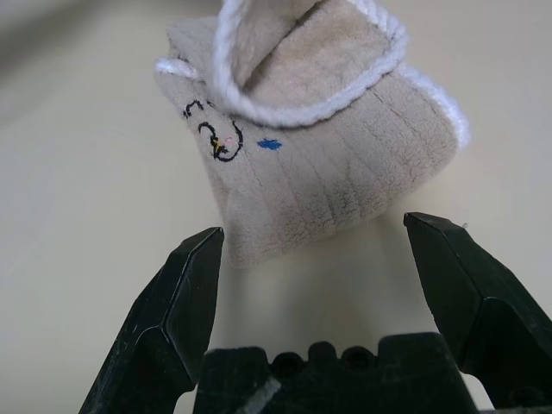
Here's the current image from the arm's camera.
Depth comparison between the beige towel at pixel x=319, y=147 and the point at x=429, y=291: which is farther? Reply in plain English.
In terms of distance to the camera, between the beige towel at pixel x=319, y=147 and the point at x=429, y=291 the larger belongs to the beige towel at pixel x=319, y=147.
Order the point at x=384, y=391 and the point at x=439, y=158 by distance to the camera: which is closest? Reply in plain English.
Depth-wise, of the point at x=384, y=391 and the point at x=439, y=158, the nearer is the point at x=384, y=391.
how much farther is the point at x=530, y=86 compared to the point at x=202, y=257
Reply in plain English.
The front-to-back separation from the point at x=202, y=257 back to the point at x=530, y=86 is 102mm.
